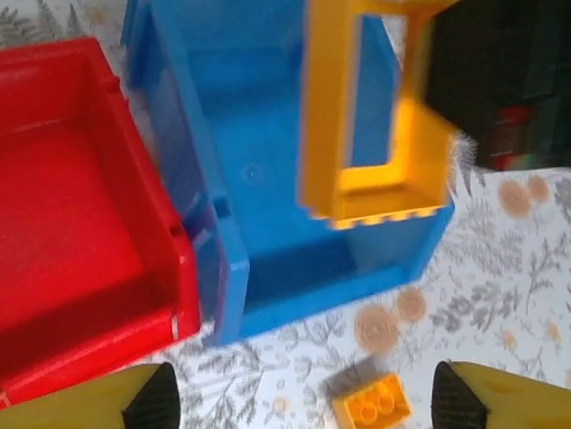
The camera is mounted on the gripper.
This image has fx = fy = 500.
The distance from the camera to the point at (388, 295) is 400 millimetres.
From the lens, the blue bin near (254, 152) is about 389 millimetres away.
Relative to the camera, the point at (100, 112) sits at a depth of 300 millimetres.
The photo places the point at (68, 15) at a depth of 364 millimetres.
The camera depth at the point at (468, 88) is 182 millimetres.
